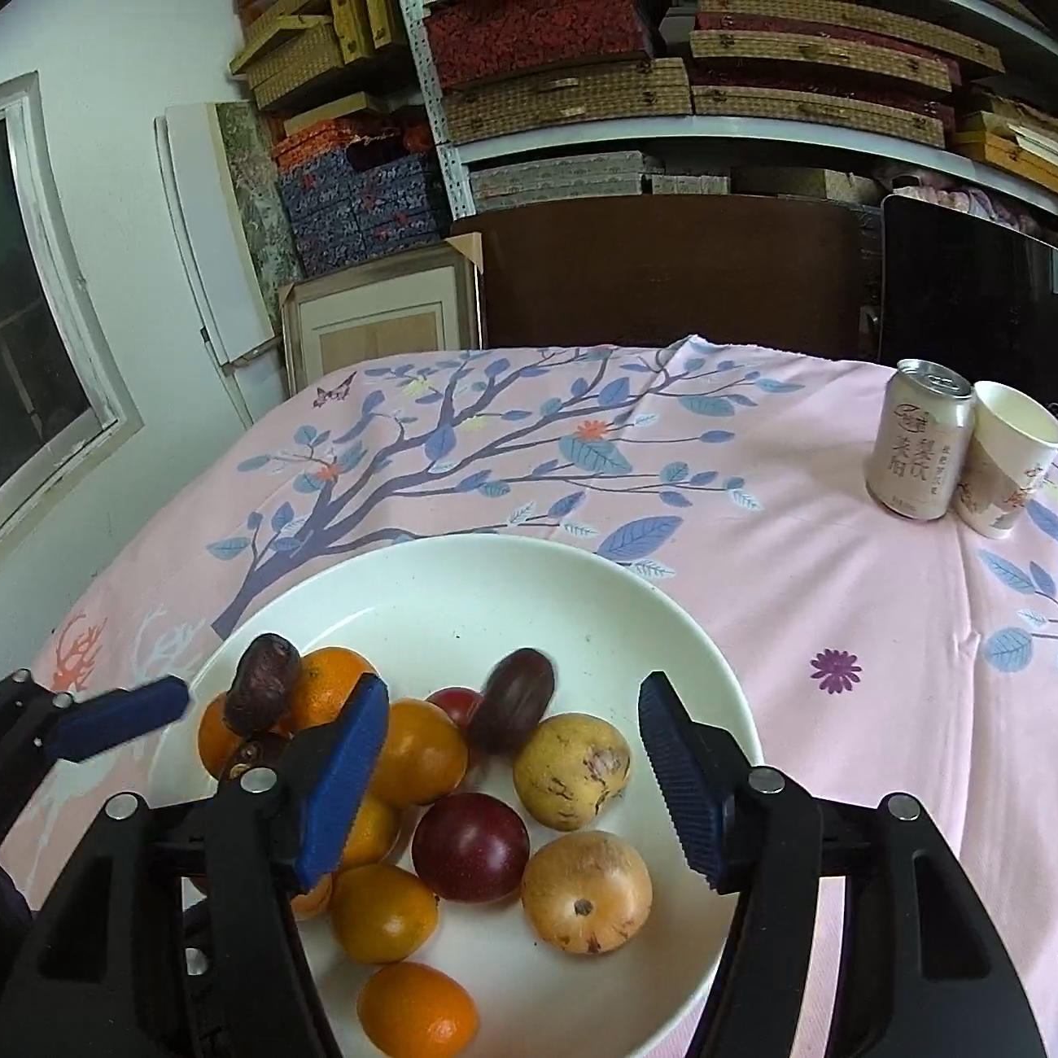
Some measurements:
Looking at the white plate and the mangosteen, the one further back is the white plate.
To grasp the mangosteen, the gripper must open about two centimetres.
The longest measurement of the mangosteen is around four centimetres.
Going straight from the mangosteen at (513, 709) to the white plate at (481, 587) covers ten centimetres.
